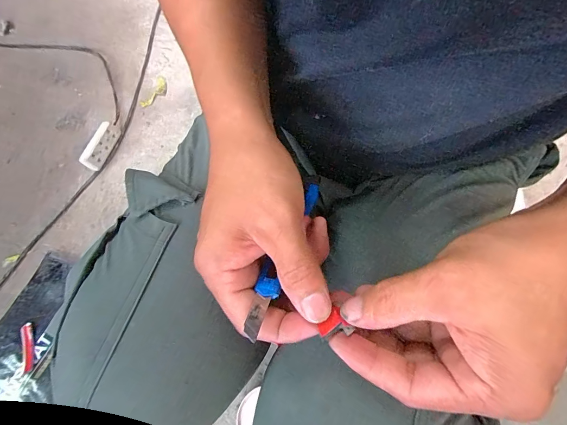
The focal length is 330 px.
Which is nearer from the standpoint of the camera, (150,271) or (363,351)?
(363,351)

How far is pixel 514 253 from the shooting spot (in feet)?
0.460

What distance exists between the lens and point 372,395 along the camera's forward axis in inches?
7.62

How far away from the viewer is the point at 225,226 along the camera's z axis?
18.0cm

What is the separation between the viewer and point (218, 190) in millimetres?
186

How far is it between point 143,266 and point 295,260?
0.349 ft

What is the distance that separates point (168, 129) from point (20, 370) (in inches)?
21.98

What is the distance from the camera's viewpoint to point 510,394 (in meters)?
0.136

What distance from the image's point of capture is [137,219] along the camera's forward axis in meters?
0.238

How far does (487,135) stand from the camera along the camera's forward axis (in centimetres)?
24.6

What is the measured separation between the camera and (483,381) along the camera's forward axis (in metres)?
0.141

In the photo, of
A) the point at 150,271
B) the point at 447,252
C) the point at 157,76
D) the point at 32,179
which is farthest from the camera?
the point at 157,76

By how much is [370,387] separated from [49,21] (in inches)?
46.75

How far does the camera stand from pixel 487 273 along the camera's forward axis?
0.141 metres

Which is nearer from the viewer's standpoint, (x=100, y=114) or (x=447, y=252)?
(x=447, y=252)

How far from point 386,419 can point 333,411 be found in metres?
0.029

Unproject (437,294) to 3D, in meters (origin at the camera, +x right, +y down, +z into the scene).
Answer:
(0.068, 0.036, 0.148)

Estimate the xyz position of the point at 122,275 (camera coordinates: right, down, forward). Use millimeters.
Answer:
(-105, 41, 218)

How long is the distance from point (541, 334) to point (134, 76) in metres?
0.947

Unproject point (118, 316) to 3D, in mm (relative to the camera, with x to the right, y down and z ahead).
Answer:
(-100, 63, 201)

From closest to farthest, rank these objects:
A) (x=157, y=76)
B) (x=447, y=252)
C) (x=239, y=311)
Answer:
(x=447, y=252), (x=239, y=311), (x=157, y=76)

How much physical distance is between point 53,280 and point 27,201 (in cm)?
20.0

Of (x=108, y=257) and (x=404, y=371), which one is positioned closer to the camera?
(x=404, y=371)
